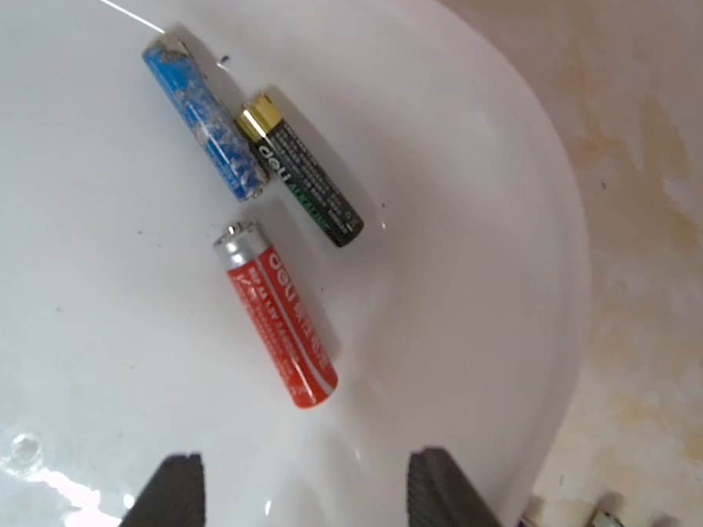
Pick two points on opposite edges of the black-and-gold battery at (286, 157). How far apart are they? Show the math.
True size ≈ 4.3 cm
Endpoints: (246, 104), (350, 241)
Apparent size = √((350 - 246)² + (241 - 104)²) = 172 px
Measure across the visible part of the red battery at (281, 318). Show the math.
True size ≈ 5.0 cm
Endpoints: (233, 224), (323, 400)
Apparent size = √((323 - 233)² + (400 - 224)²) = 198 px
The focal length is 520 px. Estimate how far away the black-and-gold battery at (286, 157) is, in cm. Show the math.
Depth = focal length · true size / apparent size = 520 · 4.3 / 172 = 13.0 cm
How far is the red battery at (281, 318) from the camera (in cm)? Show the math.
Depth = focal length · true size / apparent size = 520 · 5.0 / 198 = 13.1 cm
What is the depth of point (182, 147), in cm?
13.6
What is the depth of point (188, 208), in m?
0.138
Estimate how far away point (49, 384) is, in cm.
13.5
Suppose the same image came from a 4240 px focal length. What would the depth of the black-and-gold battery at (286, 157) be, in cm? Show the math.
Depth = focal length · true size / apparent size = 4240 · 4.3 / 172 = 106.0 cm
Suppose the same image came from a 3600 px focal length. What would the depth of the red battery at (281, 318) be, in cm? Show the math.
Depth = focal length · true size / apparent size = 3600 · 5.0 / 198 = 90.9 cm
